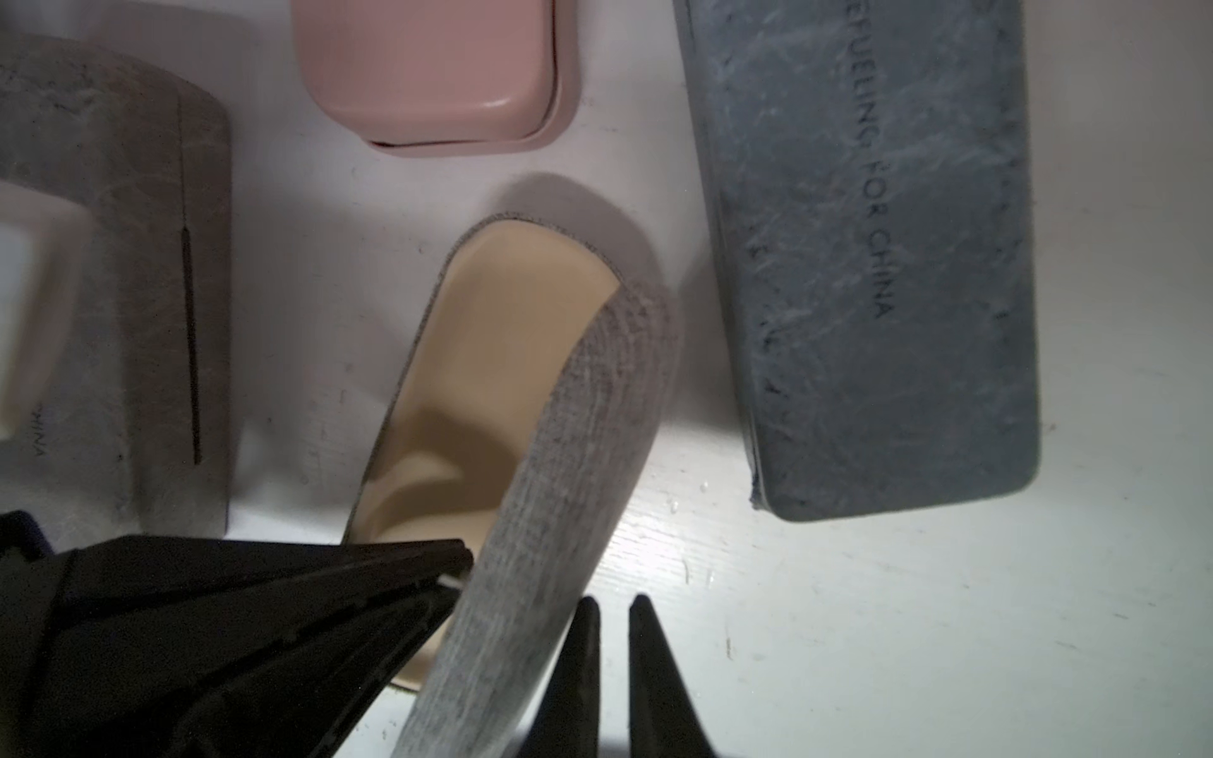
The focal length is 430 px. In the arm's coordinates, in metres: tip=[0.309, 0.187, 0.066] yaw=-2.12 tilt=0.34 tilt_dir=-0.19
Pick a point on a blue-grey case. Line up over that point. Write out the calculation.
Blue-grey case: pixel (865, 262)
Spot straight below the gripper: (628, 504)
Error right in the image ~ 0.057 m
Error up in the image ~ 0.075 m
Image right, in the arm's axes = (cos(yaw), sin(yaw)) = (cos(-2.12), sin(-2.12)) = (-0.522, -0.853)
Image up, in the arm's axes = (-sin(yaw), cos(yaw)) = (0.853, -0.522)
Move = error right * image right + error up * image up = 0.057 * (-0.522, -0.853) + 0.075 * (0.853, -0.522) = (0.034, -0.088) m
New position = tip + move = (0.309, 0.187) + (0.034, -0.088) = (0.343, 0.099) m
Distance to move = sqrt(0.034**2 + (-0.088)**2) = 0.094 m
Lined up already (within 0.02 m)? 0.094 >= 0.02, so no
